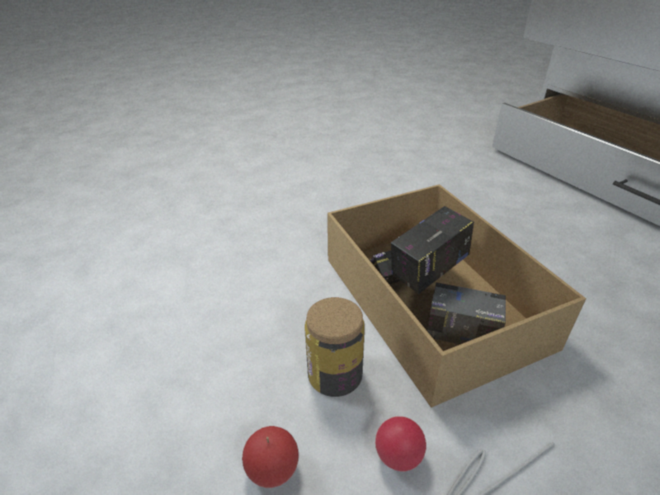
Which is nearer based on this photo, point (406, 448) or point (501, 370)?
point (406, 448)

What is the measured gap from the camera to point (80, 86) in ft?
6.11

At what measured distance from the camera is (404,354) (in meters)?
0.71

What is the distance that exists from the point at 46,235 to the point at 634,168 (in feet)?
4.38

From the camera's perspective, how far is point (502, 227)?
103.5 cm

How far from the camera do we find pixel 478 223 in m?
0.86

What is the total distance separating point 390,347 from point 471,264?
11.00 inches

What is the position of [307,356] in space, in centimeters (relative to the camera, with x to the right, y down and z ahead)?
(-3.4, 16.2, 66.8)

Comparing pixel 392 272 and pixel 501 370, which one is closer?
pixel 501 370

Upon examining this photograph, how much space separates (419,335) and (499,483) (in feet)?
0.69

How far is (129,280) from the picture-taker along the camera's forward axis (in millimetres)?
905

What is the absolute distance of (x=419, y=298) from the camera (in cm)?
85.1

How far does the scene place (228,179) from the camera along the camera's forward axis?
1227mm

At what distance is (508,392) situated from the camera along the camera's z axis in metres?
0.69

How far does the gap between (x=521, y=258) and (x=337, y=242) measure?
0.33 meters

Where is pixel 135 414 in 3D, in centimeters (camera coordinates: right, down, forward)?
(-28.7, 24.7, 66.8)
